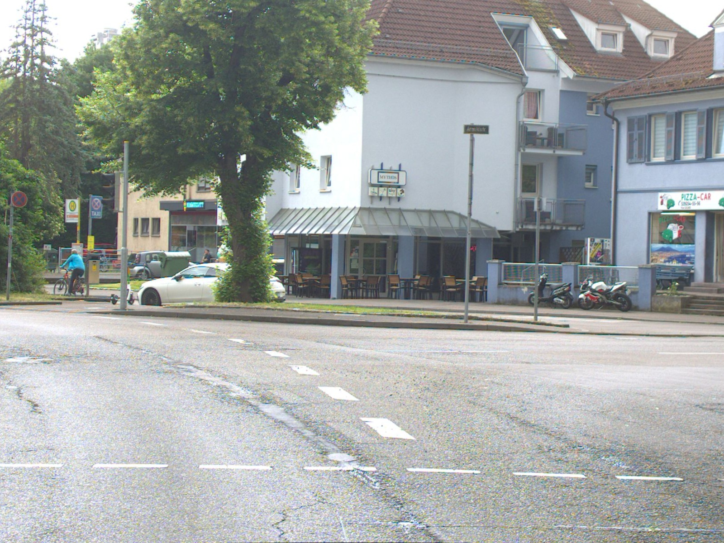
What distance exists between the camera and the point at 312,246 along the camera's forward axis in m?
65.5

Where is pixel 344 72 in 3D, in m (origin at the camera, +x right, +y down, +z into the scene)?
(-0.39, -4.35, 34.11)

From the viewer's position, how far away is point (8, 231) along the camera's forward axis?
4353 centimetres

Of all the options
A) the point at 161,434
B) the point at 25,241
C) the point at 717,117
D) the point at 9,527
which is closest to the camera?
the point at 9,527

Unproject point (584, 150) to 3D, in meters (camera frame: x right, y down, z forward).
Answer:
(8.49, -4.59, 59.20)

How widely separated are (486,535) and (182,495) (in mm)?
2073

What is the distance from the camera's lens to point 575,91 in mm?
60598

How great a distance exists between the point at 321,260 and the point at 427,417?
49.2 meters

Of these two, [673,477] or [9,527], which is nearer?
[9,527]

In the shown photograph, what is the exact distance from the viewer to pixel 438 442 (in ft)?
40.2

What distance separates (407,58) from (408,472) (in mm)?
46732

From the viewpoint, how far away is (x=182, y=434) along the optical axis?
40.7ft

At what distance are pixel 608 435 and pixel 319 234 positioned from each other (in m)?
53.8

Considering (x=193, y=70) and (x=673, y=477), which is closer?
(x=673, y=477)

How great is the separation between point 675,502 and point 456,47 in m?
49.4

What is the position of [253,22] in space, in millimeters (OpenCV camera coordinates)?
(-2520, -5743, 35909)

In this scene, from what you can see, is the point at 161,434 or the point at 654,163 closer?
the point at 161,434

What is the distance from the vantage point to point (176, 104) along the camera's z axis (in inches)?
1501

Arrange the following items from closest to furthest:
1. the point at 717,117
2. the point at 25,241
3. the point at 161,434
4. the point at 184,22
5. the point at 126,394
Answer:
1. the point at 161,434
2. the point at 126,394
3. the point at 184,22
4. the point at 25,241
5. the point at 717,117

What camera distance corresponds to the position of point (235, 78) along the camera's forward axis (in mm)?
36482

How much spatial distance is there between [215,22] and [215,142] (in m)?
4.81

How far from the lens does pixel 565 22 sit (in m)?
62.4

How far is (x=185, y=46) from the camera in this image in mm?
34708
